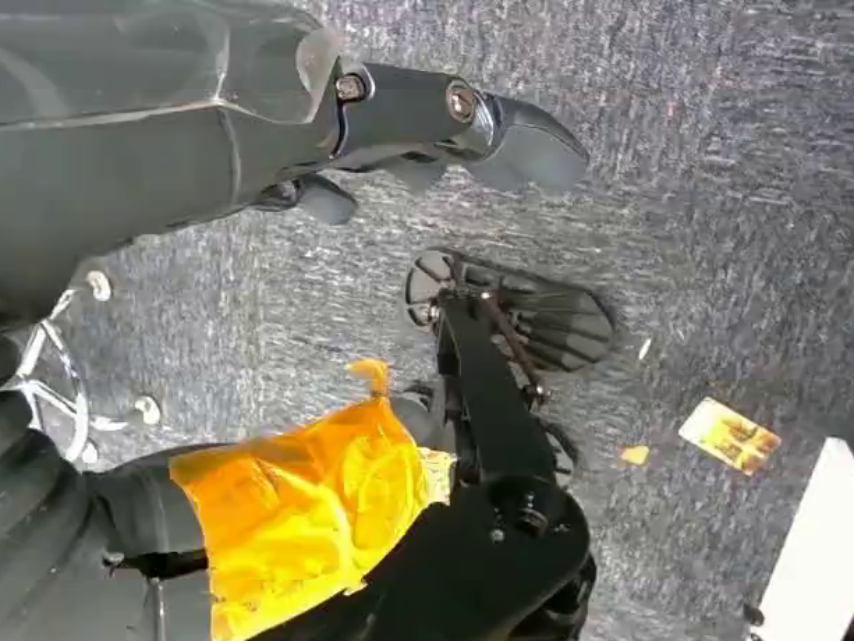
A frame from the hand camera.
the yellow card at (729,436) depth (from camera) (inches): 25
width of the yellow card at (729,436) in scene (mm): 55
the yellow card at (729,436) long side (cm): 9
